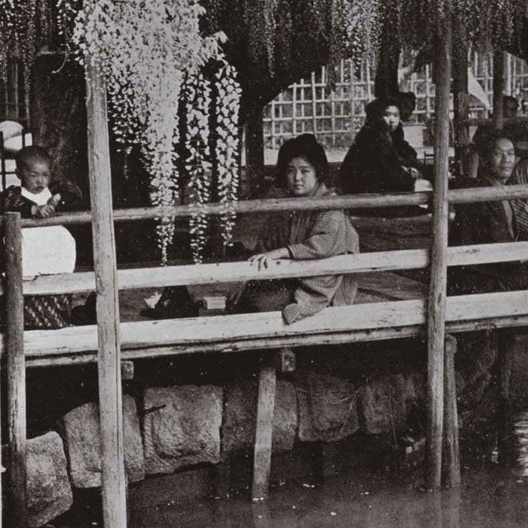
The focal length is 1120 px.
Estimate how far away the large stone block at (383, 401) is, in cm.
704.7
